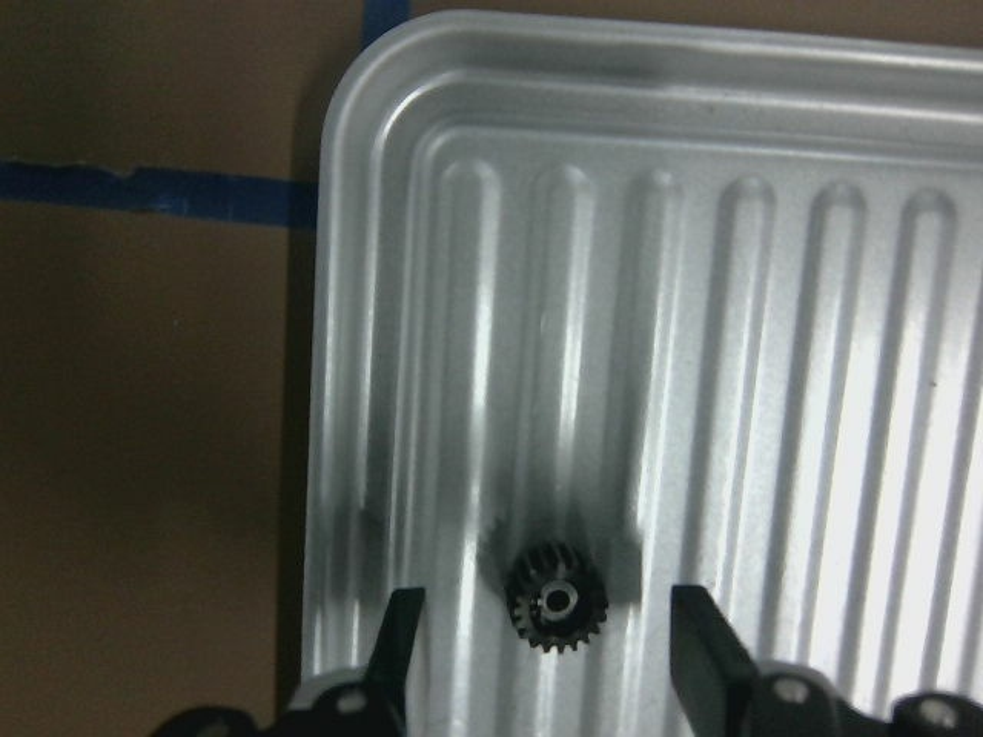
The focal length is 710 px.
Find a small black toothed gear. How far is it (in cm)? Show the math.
Location: (555, 590)
Edges: (530, 548), (577, 643)
Size in the image = √((577 - 530)² + (643 - 548)²) = 106 px
Real size ≈ 2.2 cm
Depth = focal length × real size / size in the image = 710 × 2.2 / 106 = 14.7 cm
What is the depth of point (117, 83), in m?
0.152
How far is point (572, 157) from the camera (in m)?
0.155
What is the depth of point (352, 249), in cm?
15.1
